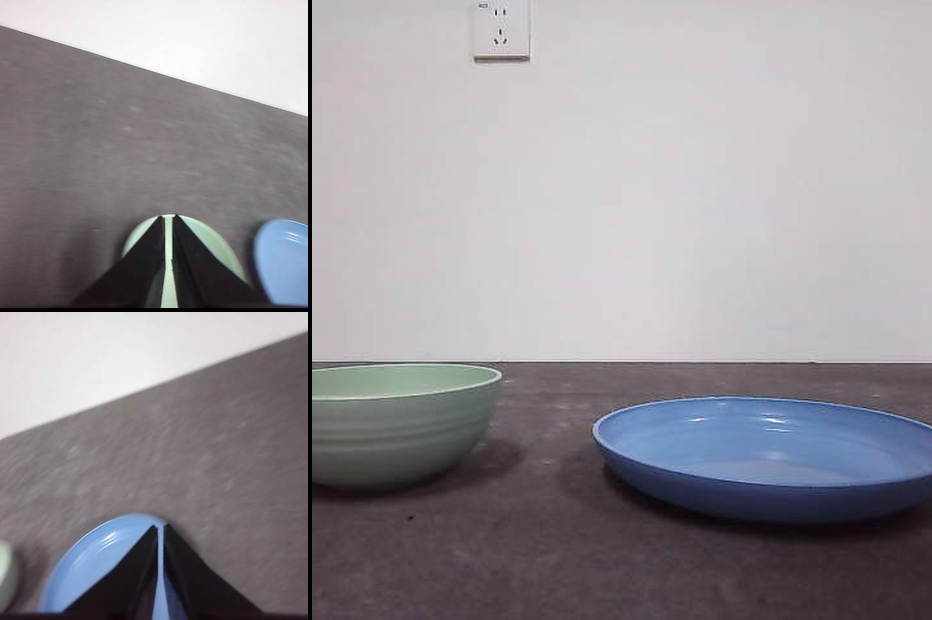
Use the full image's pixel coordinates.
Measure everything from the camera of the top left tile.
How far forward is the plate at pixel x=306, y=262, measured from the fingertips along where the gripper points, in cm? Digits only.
26.0
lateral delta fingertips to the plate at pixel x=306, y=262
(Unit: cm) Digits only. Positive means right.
+21.0
